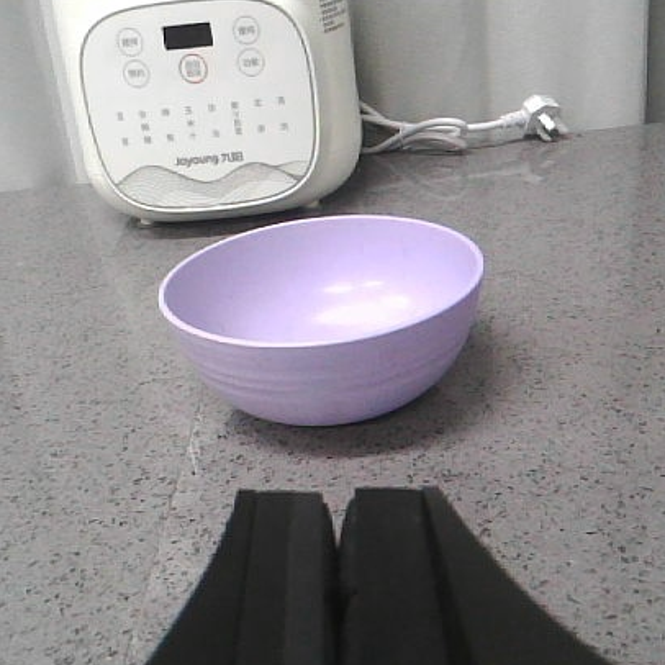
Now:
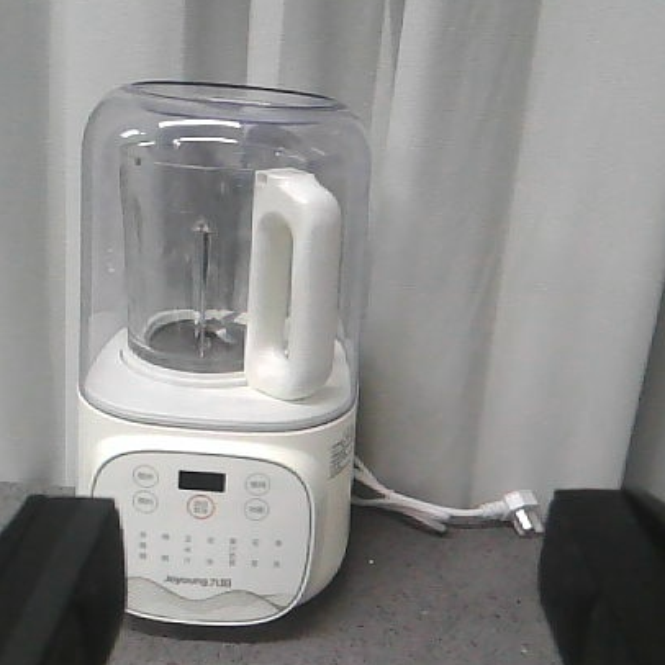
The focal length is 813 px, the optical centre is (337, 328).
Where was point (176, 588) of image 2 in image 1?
[188, 172]
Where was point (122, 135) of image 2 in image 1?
out of view
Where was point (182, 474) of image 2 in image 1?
[166, 30]
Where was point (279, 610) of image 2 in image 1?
[297, 180]
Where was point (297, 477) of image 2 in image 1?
[286, 15]
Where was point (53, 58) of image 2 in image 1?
out of view
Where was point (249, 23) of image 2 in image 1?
out of view
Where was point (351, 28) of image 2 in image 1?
out of view
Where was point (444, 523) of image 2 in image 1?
[464, 138]
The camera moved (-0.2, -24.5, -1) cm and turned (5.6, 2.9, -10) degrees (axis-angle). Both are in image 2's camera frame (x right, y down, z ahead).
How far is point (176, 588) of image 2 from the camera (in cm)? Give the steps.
Match in image 1: (188, 172)
Lens distortion: small
With the camera's turn undone = (188, 172) rotated by (-5.6, -2.9, 10) degrees = (170, 225)
Shift in y = 225 - 588 = -363 px
Pixels from centre = 225 - 328 = -103 px
Depth = (focal length * move down - pixels from centre * move ahead) / shift = (813 * (-24.5) - (-103) * (-1)) / (-363) = (-19918.5 - 103) / (-363) = -20021.5 / (-363) = 55.2 cm
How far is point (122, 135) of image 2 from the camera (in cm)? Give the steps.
Match in image 1: out of view, so can't triangulate
Depth by eye: about 52.6 cm
